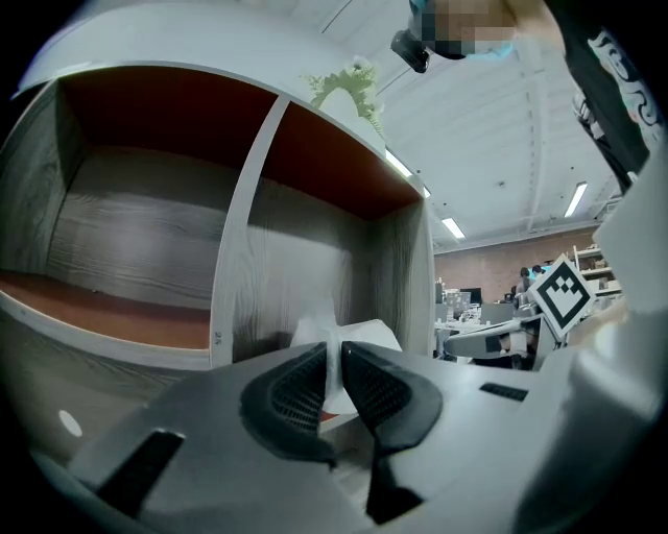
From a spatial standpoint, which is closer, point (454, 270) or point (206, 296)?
point (206, 296)

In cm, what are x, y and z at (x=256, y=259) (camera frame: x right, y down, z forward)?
(-10.2, -1.1, 19.2)

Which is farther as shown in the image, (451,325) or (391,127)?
(451,325)

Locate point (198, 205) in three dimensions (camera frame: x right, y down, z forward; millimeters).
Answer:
(-171, -78, 155)

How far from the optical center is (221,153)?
15.3 cm

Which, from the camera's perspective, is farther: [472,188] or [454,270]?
[454,270]

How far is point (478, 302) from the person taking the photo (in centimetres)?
300.8

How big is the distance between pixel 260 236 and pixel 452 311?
240.0 cm

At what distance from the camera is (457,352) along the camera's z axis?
0.163 m

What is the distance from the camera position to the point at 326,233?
264mm

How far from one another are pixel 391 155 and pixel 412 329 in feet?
5.530

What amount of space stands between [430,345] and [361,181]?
0.267m

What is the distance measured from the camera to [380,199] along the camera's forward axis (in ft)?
0.829

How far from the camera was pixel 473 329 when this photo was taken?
130.0 centimetres

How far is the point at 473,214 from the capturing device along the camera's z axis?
2.602 metres

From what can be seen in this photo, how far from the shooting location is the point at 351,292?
281 millimetres

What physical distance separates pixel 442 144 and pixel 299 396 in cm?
242.9
